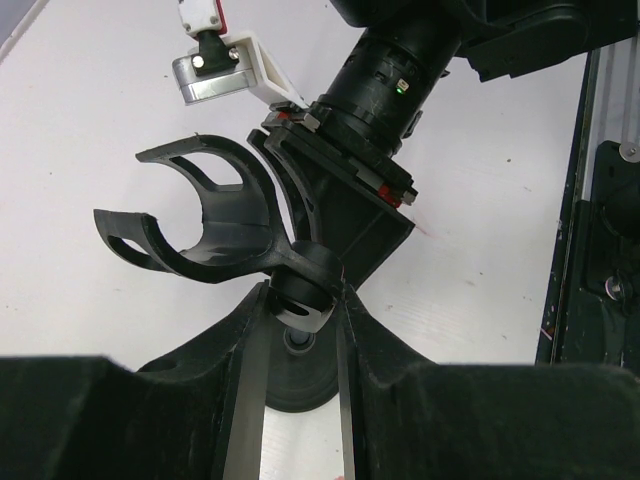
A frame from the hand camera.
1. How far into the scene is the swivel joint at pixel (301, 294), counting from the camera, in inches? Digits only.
5.0
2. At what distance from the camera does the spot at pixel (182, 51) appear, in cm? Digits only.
49.9
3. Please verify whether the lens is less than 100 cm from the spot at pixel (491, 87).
yes
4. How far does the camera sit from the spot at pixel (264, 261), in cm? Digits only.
11.6
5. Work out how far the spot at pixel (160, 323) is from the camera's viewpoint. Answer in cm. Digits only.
39.6
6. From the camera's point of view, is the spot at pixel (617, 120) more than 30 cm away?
yes
